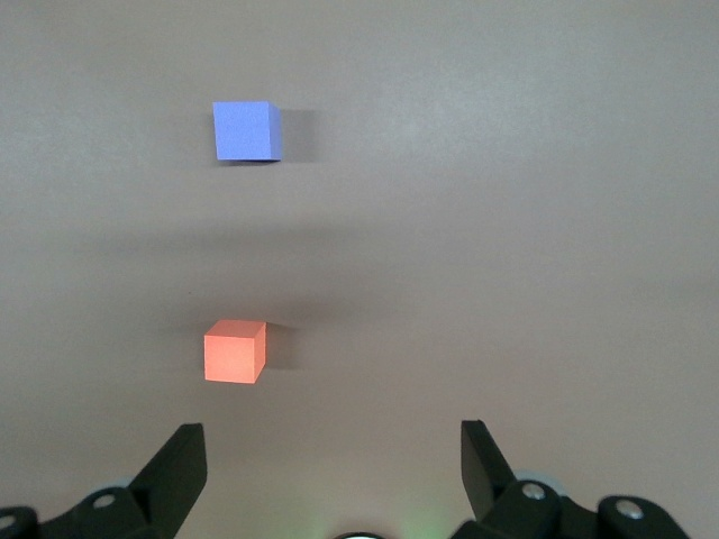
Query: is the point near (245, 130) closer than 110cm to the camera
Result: yes
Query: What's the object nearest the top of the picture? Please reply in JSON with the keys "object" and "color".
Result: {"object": "block", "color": "blue"}
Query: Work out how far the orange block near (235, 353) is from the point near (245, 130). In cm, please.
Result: Estimated: 26.1cm.
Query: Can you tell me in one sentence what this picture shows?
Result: Two coloured blocks, one blue and one orange, sit apart on a plain grey surface, with black gripper fingers reaching in from the bottom edge.
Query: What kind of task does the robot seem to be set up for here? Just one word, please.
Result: Manipulation
